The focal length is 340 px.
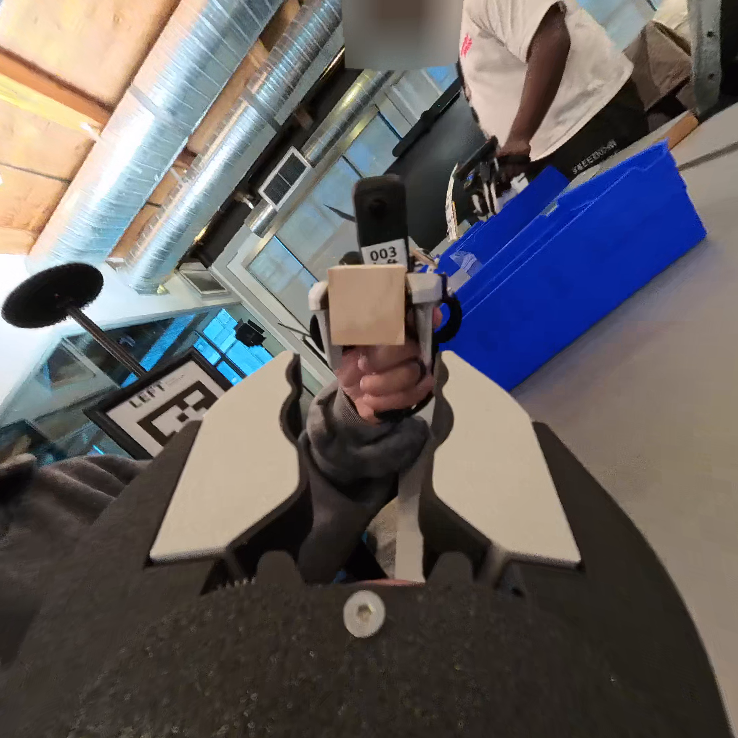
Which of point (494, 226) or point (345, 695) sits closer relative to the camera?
point (345, 695)

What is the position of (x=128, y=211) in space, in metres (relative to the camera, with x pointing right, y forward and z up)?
(-1.974, 2.818, 1.289)

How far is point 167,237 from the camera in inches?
133.14

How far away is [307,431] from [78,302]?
5.919 ft

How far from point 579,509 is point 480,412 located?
3.3 centimetres

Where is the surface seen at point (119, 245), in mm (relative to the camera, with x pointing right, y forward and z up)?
(-2635, 3619, 1300)

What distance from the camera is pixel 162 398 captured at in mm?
696

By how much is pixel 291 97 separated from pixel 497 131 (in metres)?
2.648

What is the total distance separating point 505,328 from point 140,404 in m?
0.682

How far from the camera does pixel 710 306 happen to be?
0.262m

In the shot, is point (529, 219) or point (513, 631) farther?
point (529, 219)

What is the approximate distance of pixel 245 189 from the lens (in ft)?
14.052

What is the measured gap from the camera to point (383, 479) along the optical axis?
427 mm

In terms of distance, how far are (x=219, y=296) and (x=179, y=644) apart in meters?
5.210

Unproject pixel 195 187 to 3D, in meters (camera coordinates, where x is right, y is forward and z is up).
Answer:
(-1.605, 3.174, 1.669)

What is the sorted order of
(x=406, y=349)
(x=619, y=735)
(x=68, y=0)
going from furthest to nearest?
(x=68, y=0) > (x=406, y=349) > (x=619, y=735)

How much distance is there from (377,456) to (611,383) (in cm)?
23.1

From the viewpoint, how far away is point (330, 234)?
487.4 centimetres

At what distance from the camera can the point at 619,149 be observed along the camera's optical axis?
3.430 ft

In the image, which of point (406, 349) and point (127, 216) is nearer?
point (406, 349)

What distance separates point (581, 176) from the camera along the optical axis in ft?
2.494

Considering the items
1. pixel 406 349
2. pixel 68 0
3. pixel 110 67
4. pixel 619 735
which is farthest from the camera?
pixel 110 67

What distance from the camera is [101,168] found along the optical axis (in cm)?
248.0
